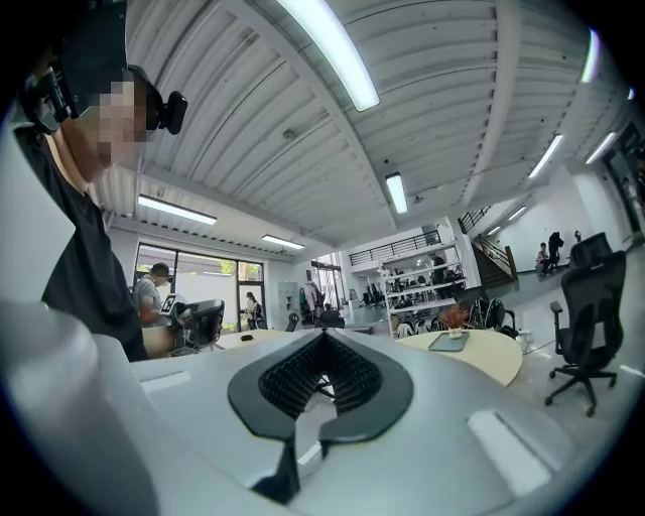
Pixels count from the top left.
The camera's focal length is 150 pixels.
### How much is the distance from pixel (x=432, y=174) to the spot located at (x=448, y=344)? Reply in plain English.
Around 2.69 m.

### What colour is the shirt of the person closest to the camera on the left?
The person's shirt is black.

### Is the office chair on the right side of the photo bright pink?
No, it isn't.

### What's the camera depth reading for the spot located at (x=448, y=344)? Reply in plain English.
Its depth is about 0.77 m.

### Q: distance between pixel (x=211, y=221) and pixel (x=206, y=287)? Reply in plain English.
About 2.38 m.

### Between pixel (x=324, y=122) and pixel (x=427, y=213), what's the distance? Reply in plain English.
roughly 3.59 m

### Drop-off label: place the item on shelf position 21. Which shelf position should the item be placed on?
The item should be placed on shelf position 21.

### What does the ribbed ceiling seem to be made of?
Corrugated metal

